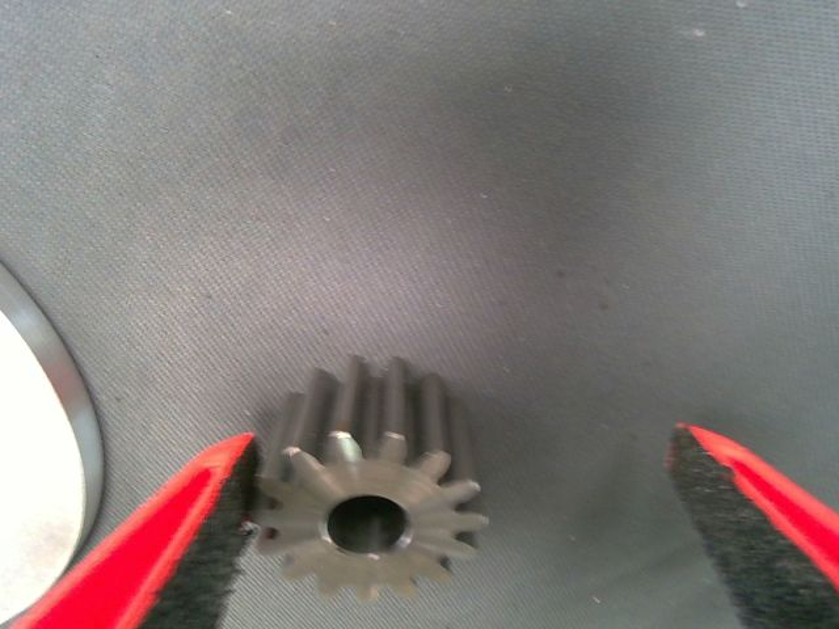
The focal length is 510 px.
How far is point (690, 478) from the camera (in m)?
0.087
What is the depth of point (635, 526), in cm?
12.7
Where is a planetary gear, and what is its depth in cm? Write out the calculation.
Position in the image: (371, 515)
Edges: (366, 598), (379, 378)
Size in pixels = √((379 - 366)² + (598 - 378)²) = 220 px
Actual size ≈ 3.9 cm
Depth = focal length × actual size / size in pixels = 510 × 3.9 / 220 = 9.0 cm
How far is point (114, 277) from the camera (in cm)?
9.0
